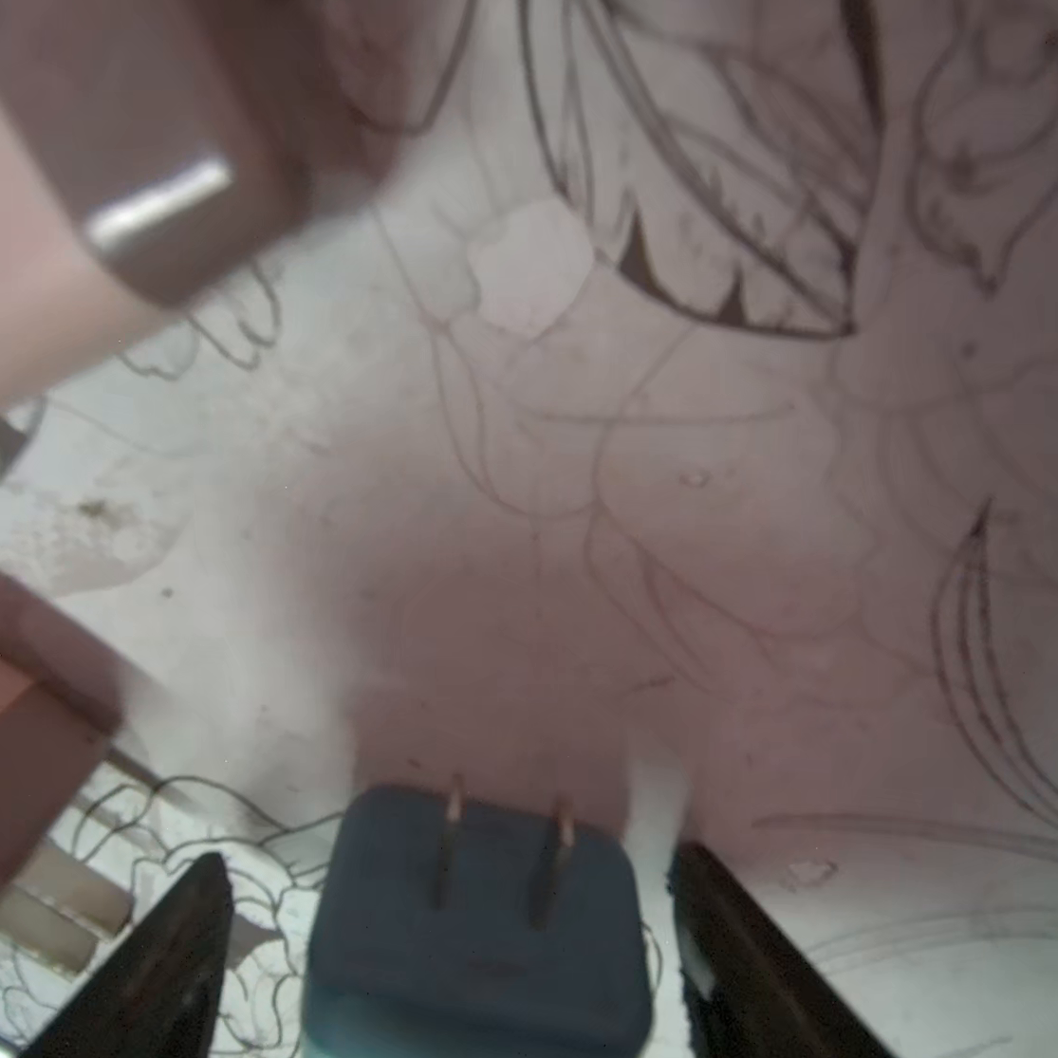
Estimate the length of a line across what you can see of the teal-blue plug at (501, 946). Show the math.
Actual size ≈ 4.0 cm
Opposite edges: (310, 946), (643, 946)
Size in the image = 643 - 310 = 333 px
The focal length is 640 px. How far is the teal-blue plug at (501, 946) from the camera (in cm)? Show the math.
Distance from the camera = focal length · actual size / size in the image = 640 · 4.0 / 333 = 7.7 cm
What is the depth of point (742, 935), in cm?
7.5
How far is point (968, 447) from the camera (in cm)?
6.5
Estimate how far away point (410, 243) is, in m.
0.062
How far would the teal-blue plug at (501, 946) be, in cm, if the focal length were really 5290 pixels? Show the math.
Distance from the camera = focal length · actual size / size in the image = 5290 · 4.0 / 333 = 63.5 cm
